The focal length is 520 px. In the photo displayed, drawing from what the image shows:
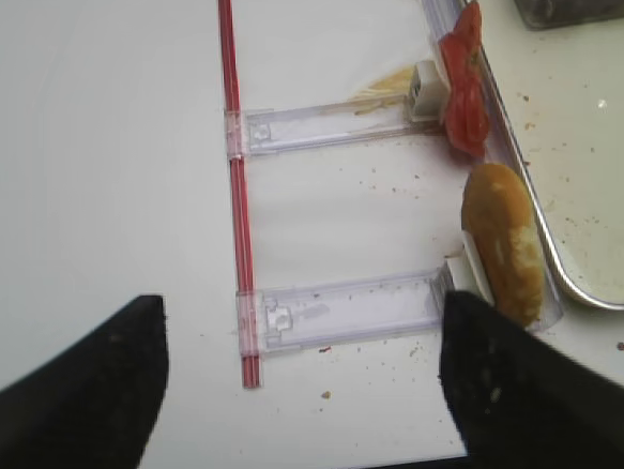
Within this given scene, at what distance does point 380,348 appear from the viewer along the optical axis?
0.32m

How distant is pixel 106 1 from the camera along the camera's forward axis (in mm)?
436

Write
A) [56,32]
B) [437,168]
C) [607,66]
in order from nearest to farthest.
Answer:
[437,168] < [607,66] < [56,32]

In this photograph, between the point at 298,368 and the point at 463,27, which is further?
the point at 463,27

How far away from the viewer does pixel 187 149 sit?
1.233 feet

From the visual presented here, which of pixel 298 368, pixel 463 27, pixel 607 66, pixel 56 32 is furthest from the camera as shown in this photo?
pixel 56 32

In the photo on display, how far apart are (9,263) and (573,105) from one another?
1.319 ft

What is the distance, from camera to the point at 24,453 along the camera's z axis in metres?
0.06

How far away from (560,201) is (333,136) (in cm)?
15.7

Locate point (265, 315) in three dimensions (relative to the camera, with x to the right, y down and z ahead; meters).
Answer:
(-0.029, 0.050, 0.326)

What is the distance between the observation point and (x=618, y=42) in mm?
394

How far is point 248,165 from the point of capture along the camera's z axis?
0.37m

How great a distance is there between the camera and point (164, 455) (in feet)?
0.98

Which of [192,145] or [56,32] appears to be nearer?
[192,145]

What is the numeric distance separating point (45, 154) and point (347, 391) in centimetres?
27.1

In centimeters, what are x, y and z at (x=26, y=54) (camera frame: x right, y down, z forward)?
(-23.2, -14.6, 41.8)

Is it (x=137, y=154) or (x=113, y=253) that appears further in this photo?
(x=137, y=154)

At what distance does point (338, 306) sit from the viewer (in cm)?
32.7

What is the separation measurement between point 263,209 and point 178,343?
102mm

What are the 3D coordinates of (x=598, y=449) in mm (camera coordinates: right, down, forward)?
(33, 25, 63)

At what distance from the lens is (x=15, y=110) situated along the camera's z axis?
1.297 feet

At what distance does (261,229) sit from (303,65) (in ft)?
0.46

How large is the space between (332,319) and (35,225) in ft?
0.69
